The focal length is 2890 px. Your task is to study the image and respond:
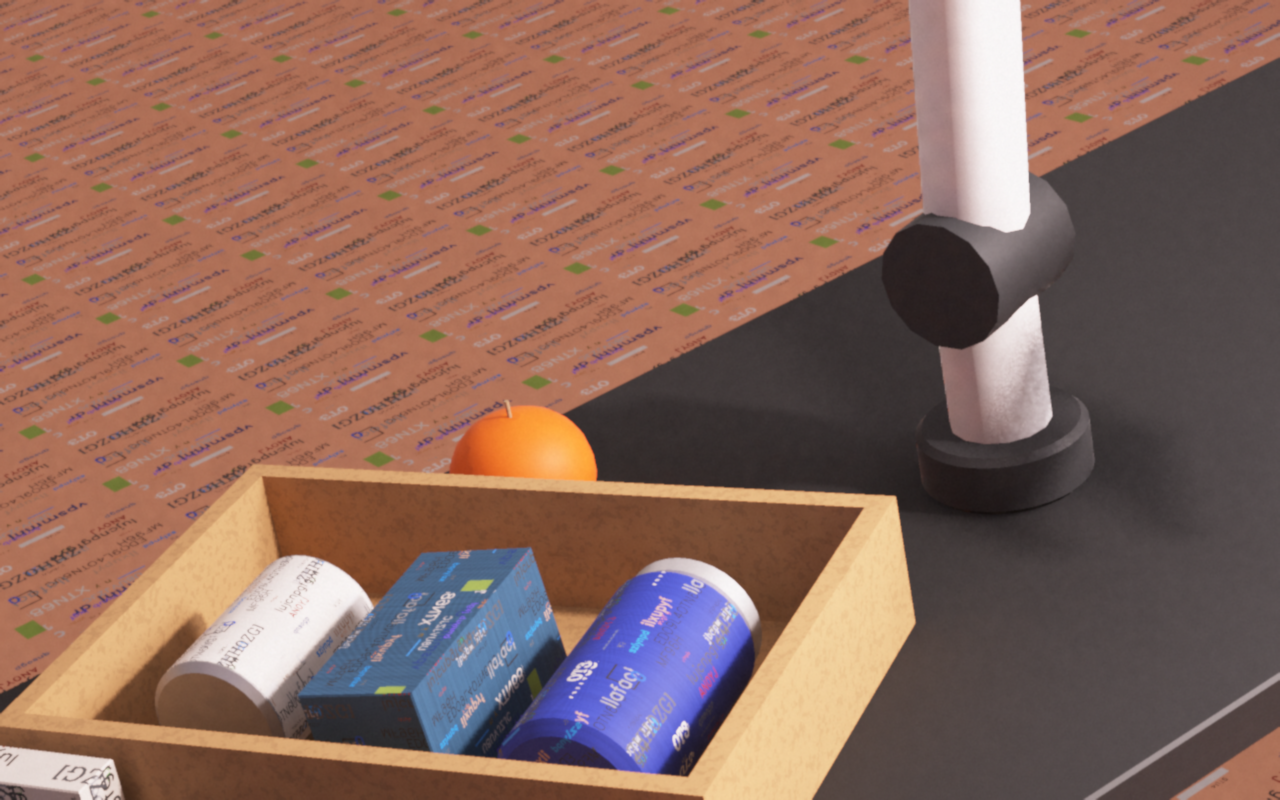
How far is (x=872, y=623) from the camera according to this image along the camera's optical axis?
1428mm

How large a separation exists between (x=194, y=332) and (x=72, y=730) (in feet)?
7.710

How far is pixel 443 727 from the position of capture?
1.358 meters

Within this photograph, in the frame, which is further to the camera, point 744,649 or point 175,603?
point 175,603

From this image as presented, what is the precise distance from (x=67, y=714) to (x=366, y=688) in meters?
0.183

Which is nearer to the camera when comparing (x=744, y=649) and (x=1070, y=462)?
(x=744, y=649)

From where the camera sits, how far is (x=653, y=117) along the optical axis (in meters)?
4.106

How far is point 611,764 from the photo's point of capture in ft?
4.269

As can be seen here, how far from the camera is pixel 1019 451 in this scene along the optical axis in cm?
155.6

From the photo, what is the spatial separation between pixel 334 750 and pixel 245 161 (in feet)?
9.790

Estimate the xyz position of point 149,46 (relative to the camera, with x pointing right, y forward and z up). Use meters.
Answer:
(-0.816, 4.812, 0.588)

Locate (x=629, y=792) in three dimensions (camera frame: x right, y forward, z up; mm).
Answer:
(-5, 1262, -171)

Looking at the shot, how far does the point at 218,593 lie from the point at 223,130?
2.887 m

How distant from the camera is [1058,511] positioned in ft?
5.123

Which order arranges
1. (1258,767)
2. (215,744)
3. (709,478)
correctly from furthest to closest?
1. (1258,767)
2. (709,478)
3. (215,744)

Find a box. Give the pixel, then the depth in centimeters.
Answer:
(442, 658), 136.2 centimeters

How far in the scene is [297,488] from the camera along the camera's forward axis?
1.592m

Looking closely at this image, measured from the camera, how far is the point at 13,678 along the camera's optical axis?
2.985m
